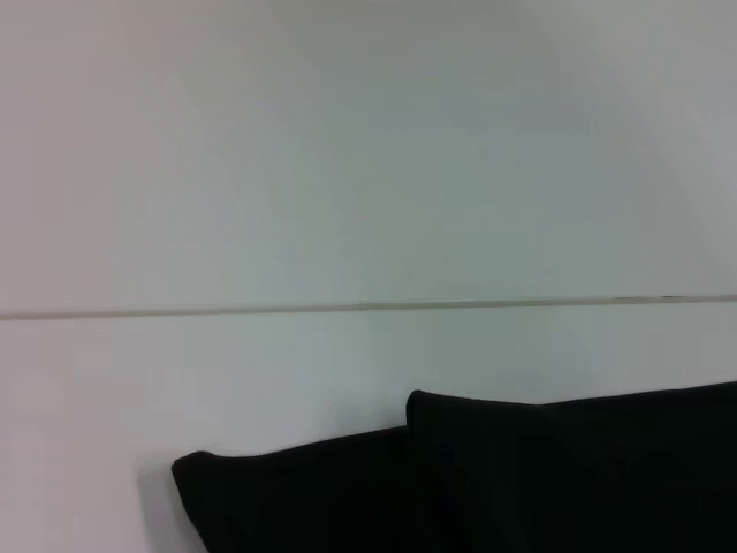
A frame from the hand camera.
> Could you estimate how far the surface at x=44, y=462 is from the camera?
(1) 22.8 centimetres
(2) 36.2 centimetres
1
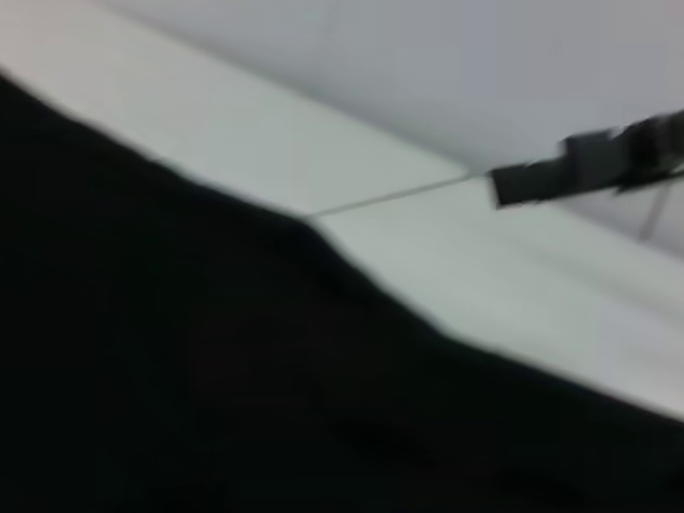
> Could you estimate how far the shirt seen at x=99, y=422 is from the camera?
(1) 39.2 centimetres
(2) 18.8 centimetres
1
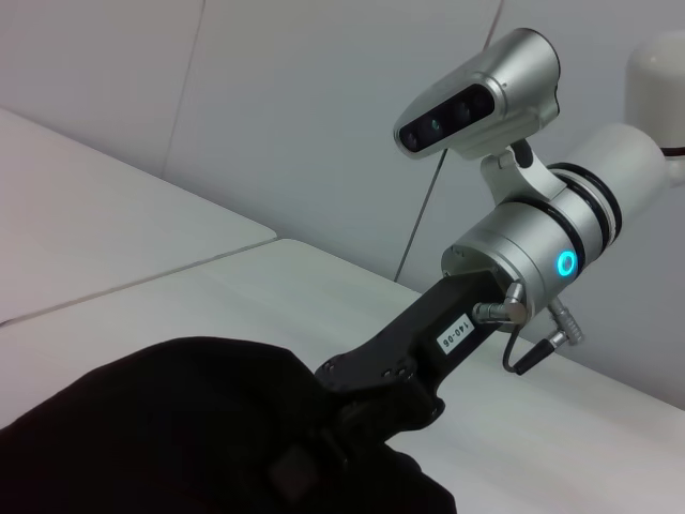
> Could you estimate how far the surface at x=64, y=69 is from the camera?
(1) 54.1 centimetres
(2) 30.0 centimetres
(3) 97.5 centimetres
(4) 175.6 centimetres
3
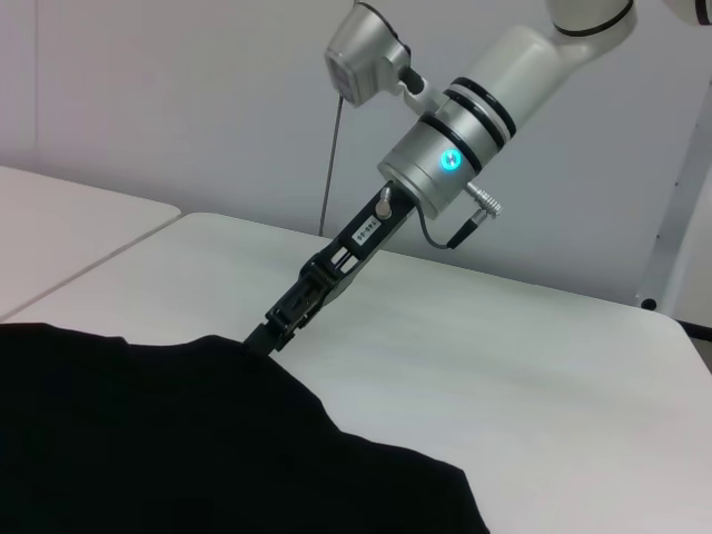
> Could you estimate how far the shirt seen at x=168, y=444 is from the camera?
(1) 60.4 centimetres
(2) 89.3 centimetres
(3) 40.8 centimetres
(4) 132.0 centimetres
3
